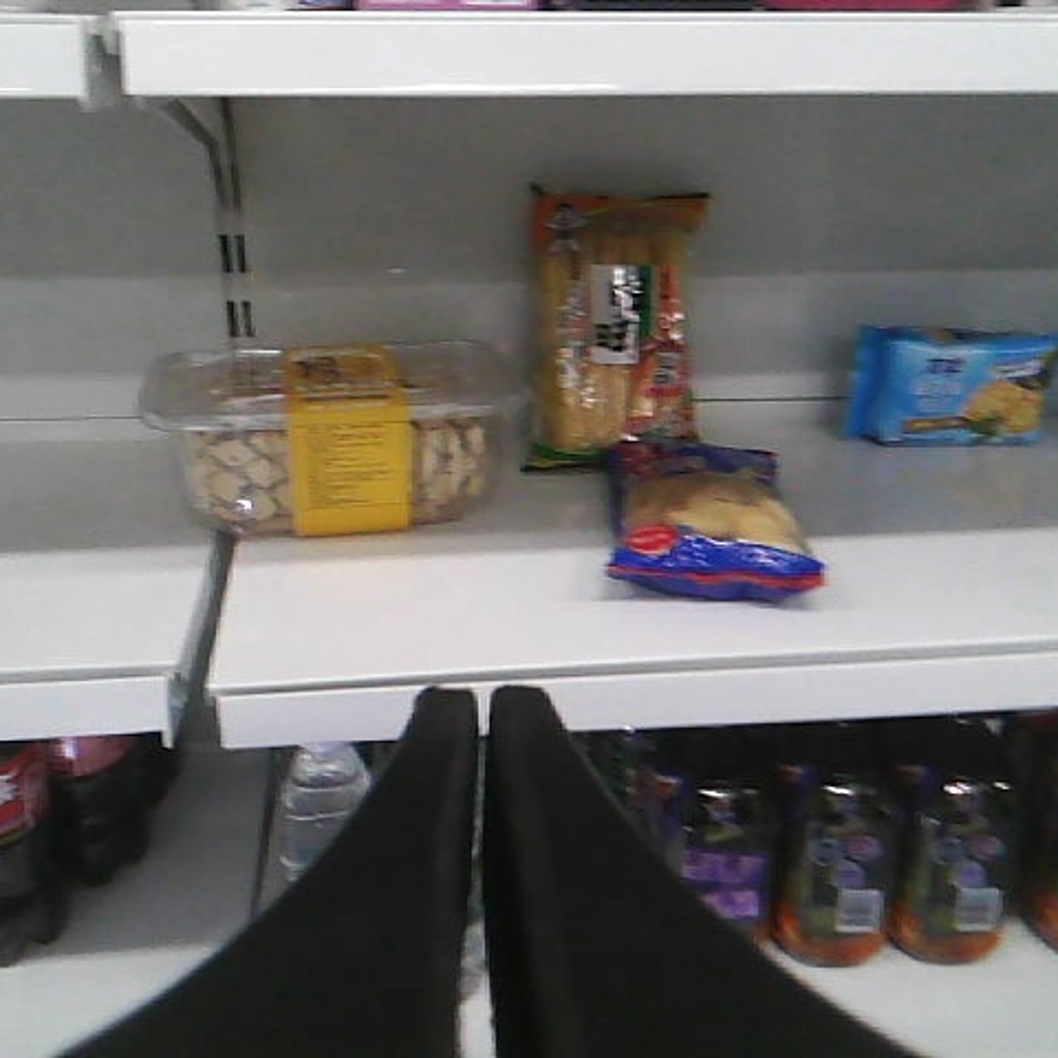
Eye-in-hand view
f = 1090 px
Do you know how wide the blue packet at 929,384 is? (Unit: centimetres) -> 8.4 cm
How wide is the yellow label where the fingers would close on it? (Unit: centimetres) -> 7.3 cm
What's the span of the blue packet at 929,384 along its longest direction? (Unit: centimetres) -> 13.5 cm
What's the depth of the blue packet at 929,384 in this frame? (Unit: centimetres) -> 79.7 cm
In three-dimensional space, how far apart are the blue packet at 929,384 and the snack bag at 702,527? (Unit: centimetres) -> 29.3 cm
